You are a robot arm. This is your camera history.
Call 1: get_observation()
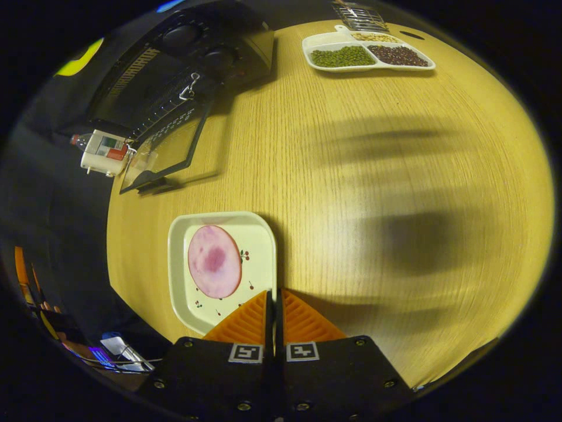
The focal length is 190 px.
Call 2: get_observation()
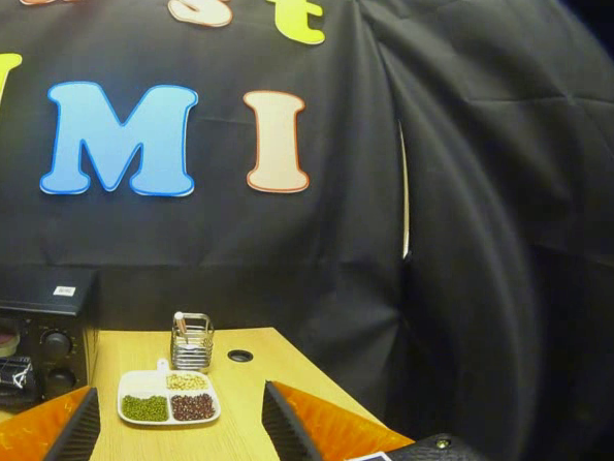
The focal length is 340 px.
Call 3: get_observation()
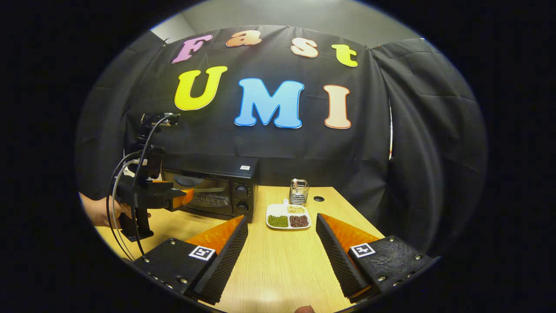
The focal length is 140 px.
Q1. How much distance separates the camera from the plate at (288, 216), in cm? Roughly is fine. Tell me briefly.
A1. I'd estimate 45 cm.

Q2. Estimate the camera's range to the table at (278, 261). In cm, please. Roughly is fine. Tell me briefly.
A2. 25 cm or so.

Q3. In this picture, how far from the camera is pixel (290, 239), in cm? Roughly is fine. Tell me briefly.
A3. 34 cm from the camera.

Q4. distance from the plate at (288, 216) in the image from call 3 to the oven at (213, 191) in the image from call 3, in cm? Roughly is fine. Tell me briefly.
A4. ~27 cm

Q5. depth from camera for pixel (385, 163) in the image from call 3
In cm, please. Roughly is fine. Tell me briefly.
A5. It's roughly 68 cm from the lens.

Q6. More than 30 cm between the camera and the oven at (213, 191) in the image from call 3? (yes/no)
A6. Yes.

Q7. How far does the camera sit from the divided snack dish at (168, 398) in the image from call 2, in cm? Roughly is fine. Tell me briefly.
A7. 40 cm, roughly.

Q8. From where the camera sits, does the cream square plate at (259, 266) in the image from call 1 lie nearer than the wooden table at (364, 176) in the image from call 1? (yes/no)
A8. No.

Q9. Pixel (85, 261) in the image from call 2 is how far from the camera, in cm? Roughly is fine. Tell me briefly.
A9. I'd estimate 55 cm.

